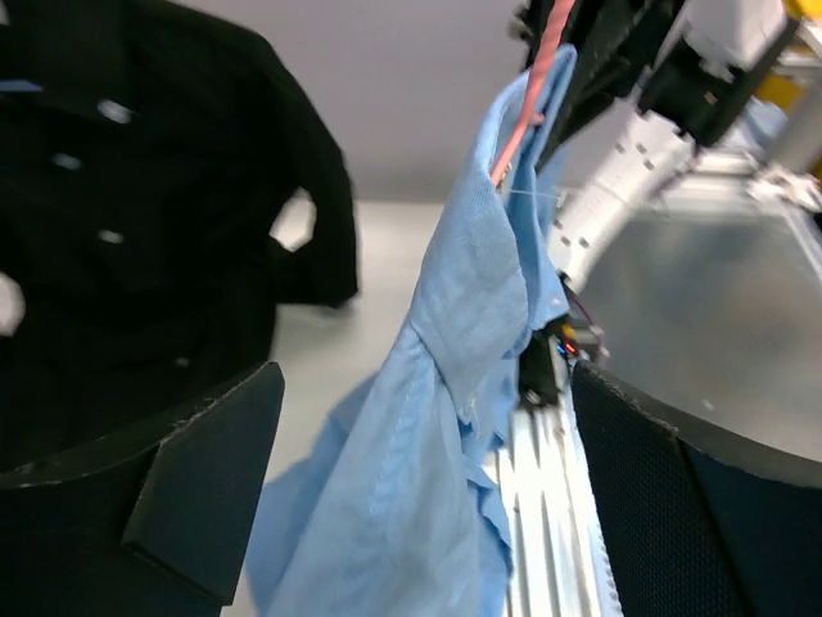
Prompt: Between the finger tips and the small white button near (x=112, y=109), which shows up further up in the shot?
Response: the small white button near (x=112, y=109)

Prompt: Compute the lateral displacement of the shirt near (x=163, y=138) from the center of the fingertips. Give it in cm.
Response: left 21.5

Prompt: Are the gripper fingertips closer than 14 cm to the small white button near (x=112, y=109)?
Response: no

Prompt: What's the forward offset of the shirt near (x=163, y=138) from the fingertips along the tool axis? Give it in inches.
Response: 11.5

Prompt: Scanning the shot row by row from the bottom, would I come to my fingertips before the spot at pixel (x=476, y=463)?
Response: no

